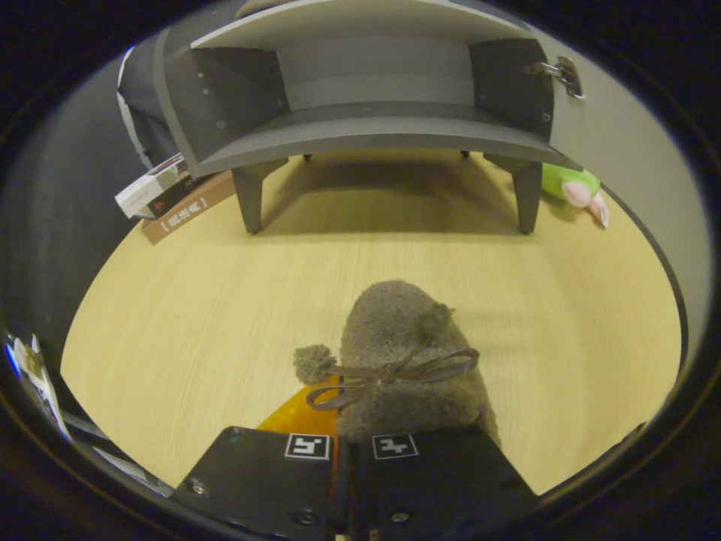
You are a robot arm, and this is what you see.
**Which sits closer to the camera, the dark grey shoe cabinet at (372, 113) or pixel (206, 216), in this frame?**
the dark grey shoe cabinet at (372, 113)

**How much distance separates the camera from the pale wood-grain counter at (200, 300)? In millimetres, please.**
~231 mm

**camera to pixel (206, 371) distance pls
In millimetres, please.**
~167 mm

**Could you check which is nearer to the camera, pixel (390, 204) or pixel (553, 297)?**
pixel (553, 297)

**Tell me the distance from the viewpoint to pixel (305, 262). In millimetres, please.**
~255 mm

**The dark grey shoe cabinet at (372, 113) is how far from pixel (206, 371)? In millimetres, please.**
~352 mm

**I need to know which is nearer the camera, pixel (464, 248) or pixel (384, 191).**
pixel (464, 248)

